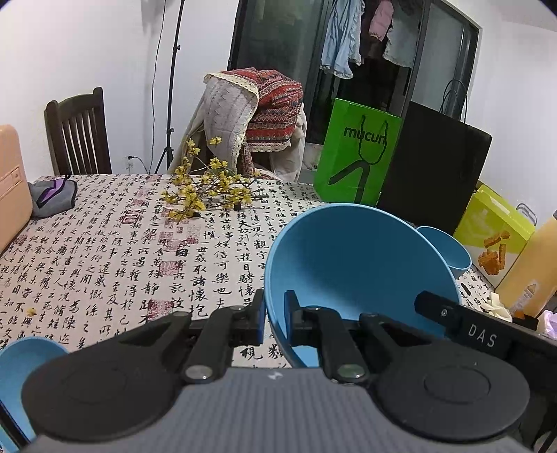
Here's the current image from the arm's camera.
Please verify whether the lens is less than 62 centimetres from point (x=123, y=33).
No.

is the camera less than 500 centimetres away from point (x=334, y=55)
Yes.

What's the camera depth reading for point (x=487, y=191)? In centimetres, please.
53 centimetres.

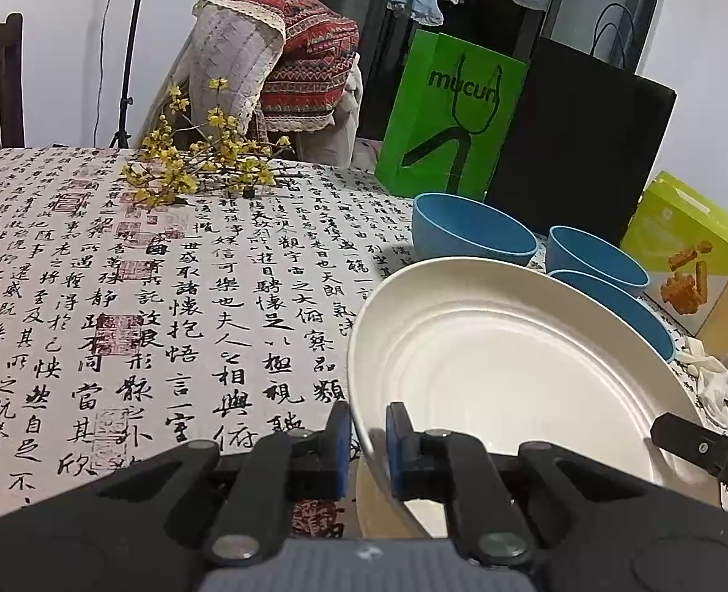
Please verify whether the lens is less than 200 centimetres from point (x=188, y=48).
Yes.

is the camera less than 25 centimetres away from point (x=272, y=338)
No.

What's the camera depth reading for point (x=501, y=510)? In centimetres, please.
7 centimetres.

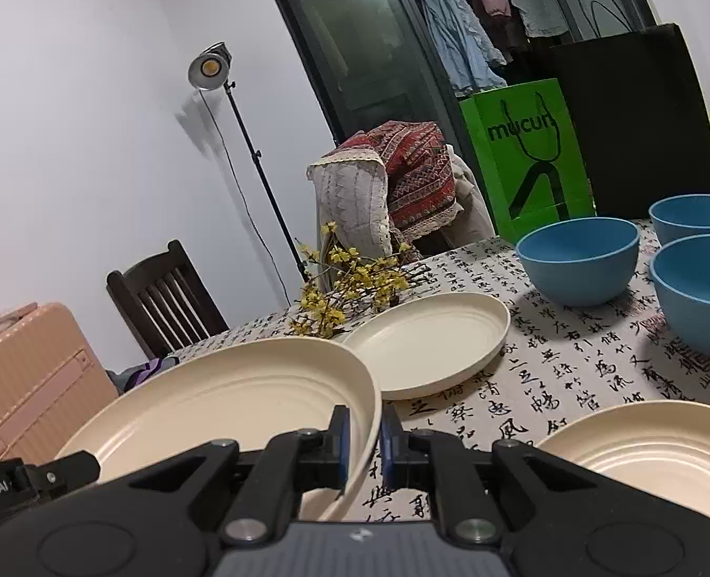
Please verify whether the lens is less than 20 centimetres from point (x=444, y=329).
No.

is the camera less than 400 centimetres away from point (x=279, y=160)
Yes.

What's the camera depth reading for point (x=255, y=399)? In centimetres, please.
20 centimetres.

